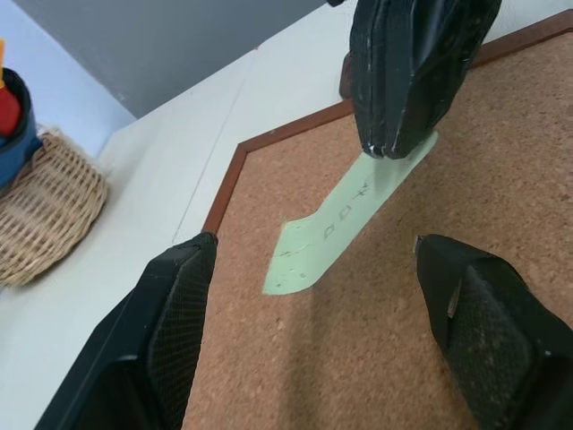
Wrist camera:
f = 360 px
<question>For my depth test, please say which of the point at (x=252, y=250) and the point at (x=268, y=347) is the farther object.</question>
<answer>The point at (x=252, y=250).</answer>
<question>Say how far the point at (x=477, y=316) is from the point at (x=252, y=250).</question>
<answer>6.6 inches.</answer>
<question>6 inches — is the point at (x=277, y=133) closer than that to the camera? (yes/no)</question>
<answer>No.</answer>
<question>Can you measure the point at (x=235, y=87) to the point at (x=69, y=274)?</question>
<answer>12.3 inches.</answer>
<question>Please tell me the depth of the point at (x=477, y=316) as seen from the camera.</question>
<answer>2.7 inches.</answer>
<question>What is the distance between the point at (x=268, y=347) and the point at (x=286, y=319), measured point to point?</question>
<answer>0.6 inches.</answer>
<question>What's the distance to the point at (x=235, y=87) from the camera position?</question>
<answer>18.8 inches.</answer>
